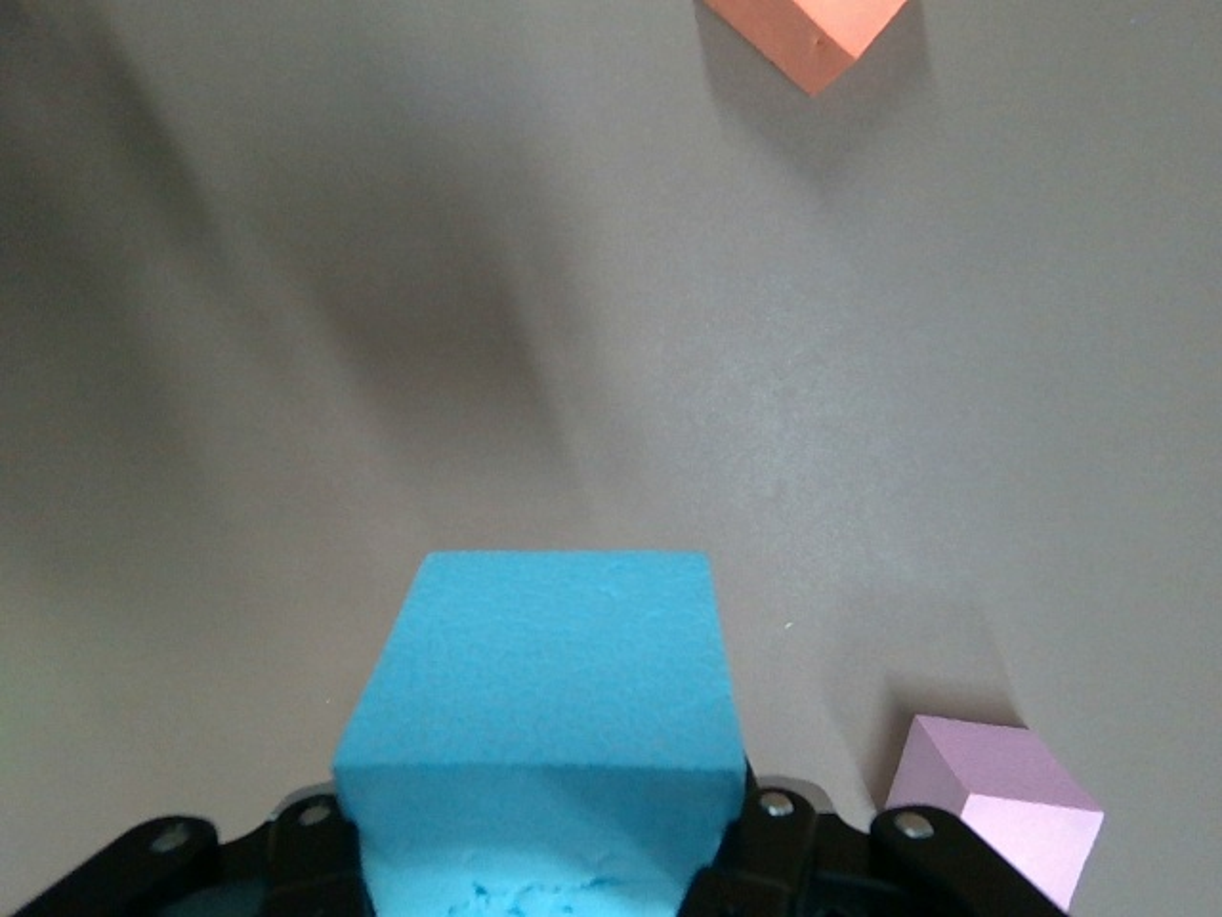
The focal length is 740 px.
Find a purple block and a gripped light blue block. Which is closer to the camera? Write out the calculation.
Purple block: pixel (990, 774), depth ~ 31.9 cm
Gripped light blue block: pixel (541, 763), depth ~ 10.4 cm
Compare the depths: 10.4 < 31.9
Closer to the camera: gripped light blue block
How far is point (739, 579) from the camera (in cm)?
34.1
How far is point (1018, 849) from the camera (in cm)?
31.0
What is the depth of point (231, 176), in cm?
29.7
